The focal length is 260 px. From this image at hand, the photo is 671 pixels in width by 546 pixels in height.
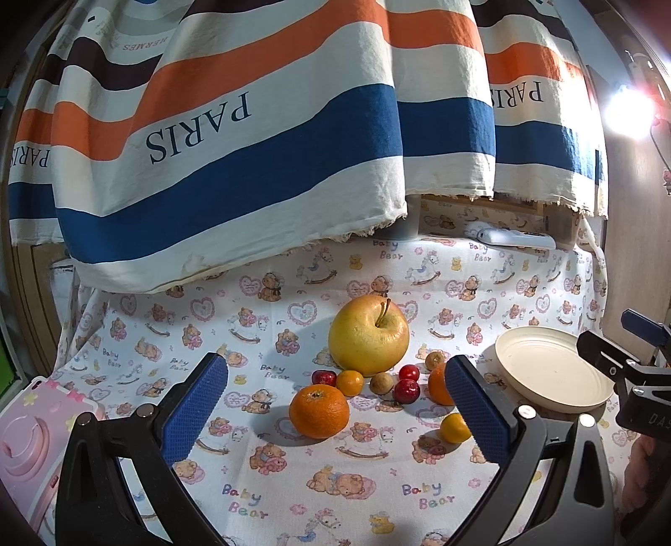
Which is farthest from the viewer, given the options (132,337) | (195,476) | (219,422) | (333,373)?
(132,337)

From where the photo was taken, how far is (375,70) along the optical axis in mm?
156

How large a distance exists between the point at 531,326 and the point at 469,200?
258 millimetres

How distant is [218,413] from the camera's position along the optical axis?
0.687 ft

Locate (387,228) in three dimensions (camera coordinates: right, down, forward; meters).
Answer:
(0.065, -0.063, 0.304)

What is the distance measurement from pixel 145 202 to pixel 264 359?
9.19 inches

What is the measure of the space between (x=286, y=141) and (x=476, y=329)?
0.343 meters

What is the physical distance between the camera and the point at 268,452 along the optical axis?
173 millimetres

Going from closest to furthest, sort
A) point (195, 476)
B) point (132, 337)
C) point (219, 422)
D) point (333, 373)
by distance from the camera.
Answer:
point (195, 476), point (219, 422), point (333, 373), point (132, 337)

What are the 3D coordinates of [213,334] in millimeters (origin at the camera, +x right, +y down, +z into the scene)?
(-156, 70, 304)

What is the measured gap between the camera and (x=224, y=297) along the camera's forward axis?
0.990 feet

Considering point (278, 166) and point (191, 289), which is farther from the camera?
point (191, 289)

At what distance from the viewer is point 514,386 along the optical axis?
207 mm

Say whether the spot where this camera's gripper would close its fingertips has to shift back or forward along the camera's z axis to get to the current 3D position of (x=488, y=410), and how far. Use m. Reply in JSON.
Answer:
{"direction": "back", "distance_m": 0.066}

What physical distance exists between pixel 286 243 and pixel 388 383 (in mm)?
167

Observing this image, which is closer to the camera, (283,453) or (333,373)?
(283,453)

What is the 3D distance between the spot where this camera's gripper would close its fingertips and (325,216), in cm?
11.1

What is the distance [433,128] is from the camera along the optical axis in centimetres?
22.6

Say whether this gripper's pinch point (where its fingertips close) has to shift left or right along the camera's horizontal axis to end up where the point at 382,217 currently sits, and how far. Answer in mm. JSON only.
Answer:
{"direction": "right", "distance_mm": 36}

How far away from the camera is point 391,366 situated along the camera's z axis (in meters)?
0.253

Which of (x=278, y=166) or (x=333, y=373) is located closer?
(x=278, y=166)

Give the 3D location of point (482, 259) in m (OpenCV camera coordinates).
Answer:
(0.199, -0.027, 0.304)

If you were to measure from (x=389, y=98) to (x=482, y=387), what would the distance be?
0.667 ft

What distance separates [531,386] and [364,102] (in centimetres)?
33.6

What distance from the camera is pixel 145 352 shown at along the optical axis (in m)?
0.284

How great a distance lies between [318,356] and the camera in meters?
0.309

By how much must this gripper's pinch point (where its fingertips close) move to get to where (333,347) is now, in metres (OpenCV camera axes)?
(0.000, 0.036, 0.136)
